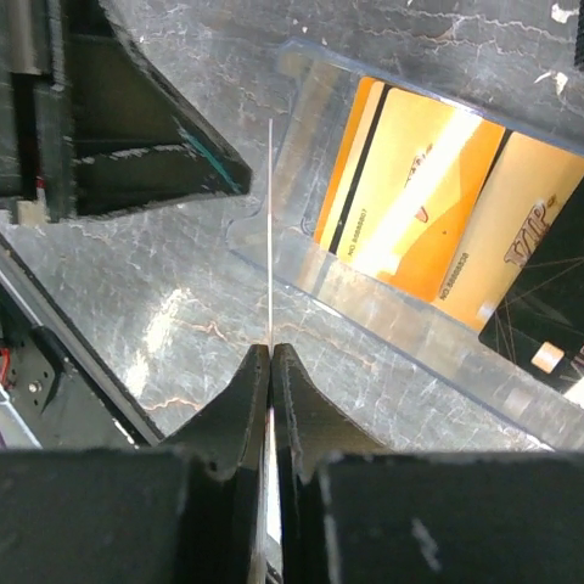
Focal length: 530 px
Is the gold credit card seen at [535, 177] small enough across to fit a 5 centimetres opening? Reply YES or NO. YES.
